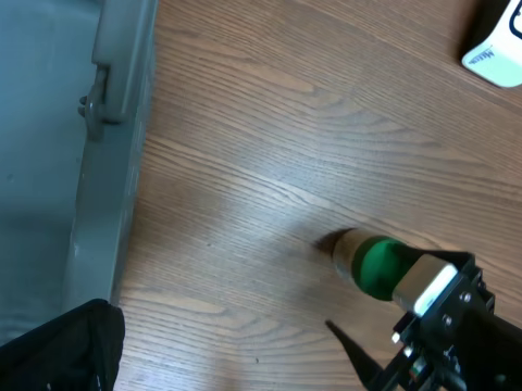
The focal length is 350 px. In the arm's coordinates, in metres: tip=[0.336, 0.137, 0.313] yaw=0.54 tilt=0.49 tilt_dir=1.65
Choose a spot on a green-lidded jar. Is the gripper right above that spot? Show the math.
Green-lidded jar: pixel (375, 260)
Spot straight below the gripper: (221, 218)
Offset right in the picture ≈ 0.150 m
Offset up in the picture ≈ -0.036 m
Picture right, in the arm's axes = (cos(yaw), sin(yaw)) = (cos(0.54), sin(0.54)) = (0.858, 0.514)
Picture up, in the arm's axes = (-sin(yaw), cos(yaw)) = (-0.514, 0.858)
Move = offset right * picture right + offset up * picture up = 0.150 * (0.858, 0.514) + (-0.036) * (-0.514, 0.858) = (0.147, 0.046) m
New position = tip + move = (0.336, 0.137) + (0.147, 0.046) = (0.483, 0.183) m
Distance to move = sqrt(0.147^2 + 0.046^2) = 0.154 m
Lined up (within 0.02 m)? 0.154 >= 0.02, so no
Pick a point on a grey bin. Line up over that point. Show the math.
Grey bin: pixel (39, 164)
Spot straight below the gripper: (221, 218)
Offset right in the picture ≈ -0.186 m
Offset up in the picture ≈ 0.057 m
Picture right, in the arm's axes = (cos(yaw), sin(yaw)) = (cos(0.54), sin(0.54)) = (0.858, 0.514)
Picture up, in the arm's axes = (-sin(yaw), cos(yaw)) = (-0.514, 0.858)
Move = offset right * picture right + offset up * picture up = -0.186 * (0.858, 0.514) + 0.057 * (-0.514, 0.858) = (-0.189, -0.047) m
New position = tip + move = (0.336, 0.137) + (-0.189, -0.047) = (0.147, 0.090) m
Distance to move = sqrt((-0.189)^2 + (-0.047)^2) = 0.195 m
Lined up before moving (within 0.02 m)? 0.195 >= 0.02, so no
